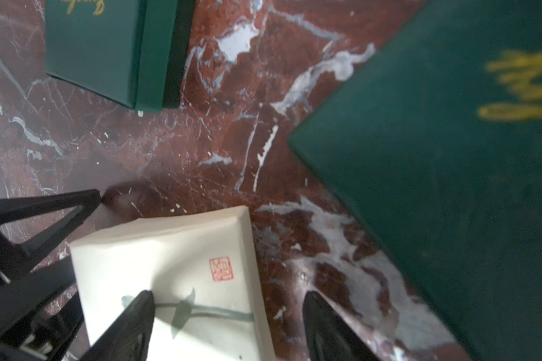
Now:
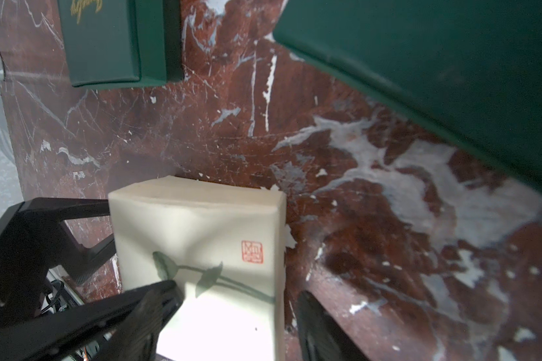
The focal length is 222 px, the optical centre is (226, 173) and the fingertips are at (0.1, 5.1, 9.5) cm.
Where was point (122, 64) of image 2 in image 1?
[117, 84]
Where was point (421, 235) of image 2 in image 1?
[368, 326]
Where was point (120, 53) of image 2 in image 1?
[117, 71]
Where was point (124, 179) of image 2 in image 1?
[90, 180]
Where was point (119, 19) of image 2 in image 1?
[121, 37]
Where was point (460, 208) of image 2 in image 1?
[404, 315]
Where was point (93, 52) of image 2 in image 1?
[81, 53]
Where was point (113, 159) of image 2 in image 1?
[80, 154]
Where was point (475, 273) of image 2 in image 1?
out of view
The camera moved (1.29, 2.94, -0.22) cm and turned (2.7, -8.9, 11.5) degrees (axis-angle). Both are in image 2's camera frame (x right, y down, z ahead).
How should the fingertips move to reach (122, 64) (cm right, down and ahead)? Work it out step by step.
In image 1: (117, 84)
Lens distortion: small
With the camera's turn undone = (117, 84) rotated by (-2.7, 8.9, -11.5) degrees = (145, 119)
Shift in y = 119 − 64 = 55 px
Pixels from centre = 119 − 173 = -54 px
Depth = (focal length × move down − pixels from centre × move ahead) / shift = (222 × 2.94 − (-54) × (-0.22)) / 55 = (652.68 − 11.88) / 55 = 640.8 / 55 = 11.7 cm
Right of the camera ≈ -5.5 cm
Down from the camera ≈ -5.4 cm
From the fingertips = (right, down, depth) − fingertips = (-5.5, -5.4, 11.7) − (0.1, 5.1, 9.5) = (-5.6, -10.5, 2.2) cm
Would closing now pinch that exact spot? no
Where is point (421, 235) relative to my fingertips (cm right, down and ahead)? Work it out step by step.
In image 1: (368, 326)
Lens distortion: small, but non-square pixels can throw off triangulation
Depth by eye ≈ 8.4 cm
Right of the camera = (x − centre x) × depth / focal length = (421 − 226) × 8.4 / 222 = 7.4 cm
Down from the camera = (y − centre y) × depth / focal length = (235 − 173) × 8.4 / 222 = 2.3 cm
From the fingertips = (right, down, depth) − fingertips = (7.4, 2.3, 8.4) − (0.1, 5.1, 9.5) = (7.3, -2.8, -1.1) cm
Would closing now pinch that exact spot? no
